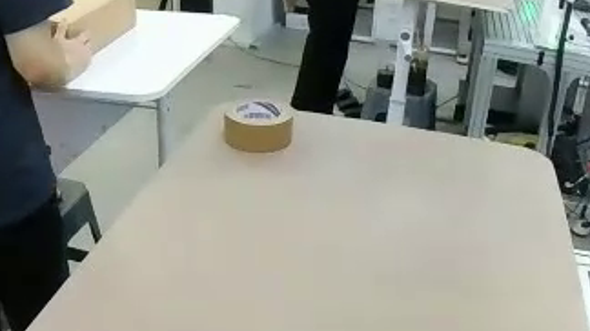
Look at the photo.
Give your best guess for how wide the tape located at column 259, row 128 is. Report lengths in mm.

104 millimeters

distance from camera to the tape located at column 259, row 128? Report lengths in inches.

38.8 inches

